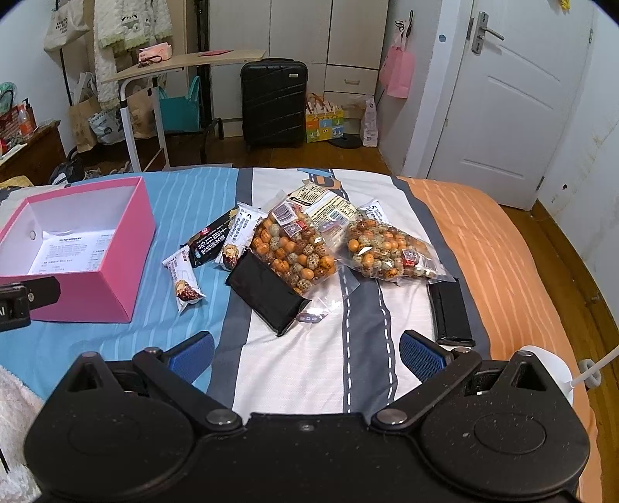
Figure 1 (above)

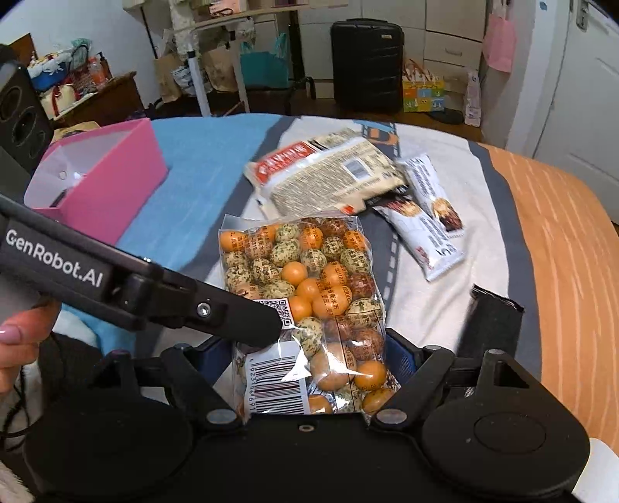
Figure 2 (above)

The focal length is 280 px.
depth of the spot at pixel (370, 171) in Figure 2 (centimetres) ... 28.0
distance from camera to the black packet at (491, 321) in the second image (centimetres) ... 19.7
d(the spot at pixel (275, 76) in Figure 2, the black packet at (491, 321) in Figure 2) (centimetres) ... 157.8
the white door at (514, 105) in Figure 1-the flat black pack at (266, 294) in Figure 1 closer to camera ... flat black pack
